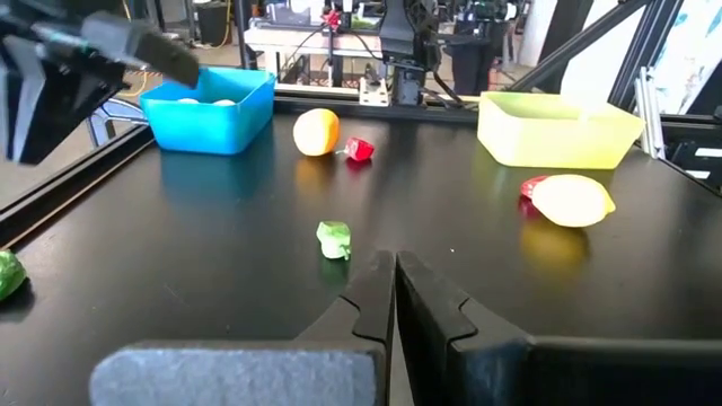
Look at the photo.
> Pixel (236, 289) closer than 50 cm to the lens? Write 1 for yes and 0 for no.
1
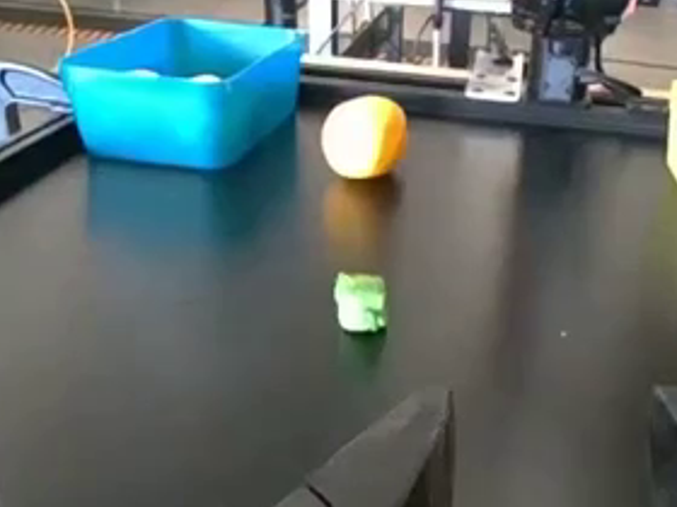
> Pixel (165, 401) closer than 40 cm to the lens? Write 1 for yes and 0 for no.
1
